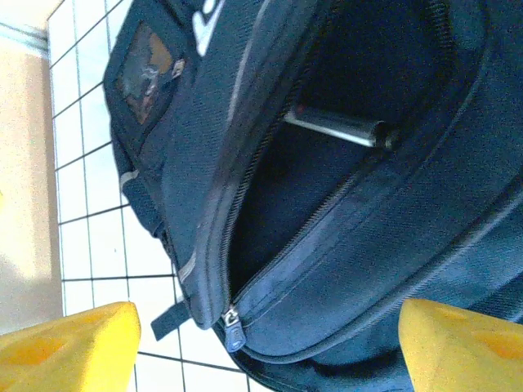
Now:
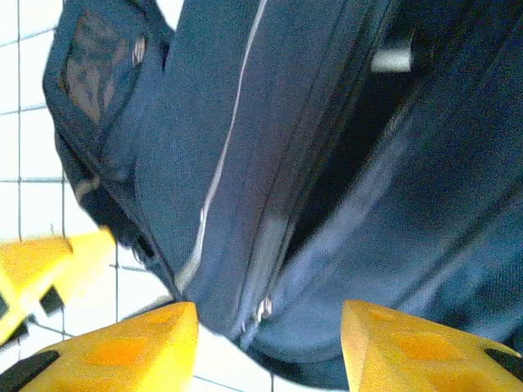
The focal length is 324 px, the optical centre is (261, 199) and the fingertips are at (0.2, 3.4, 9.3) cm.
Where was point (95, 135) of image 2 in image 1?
[138, 133]
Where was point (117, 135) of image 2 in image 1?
[154, 136]
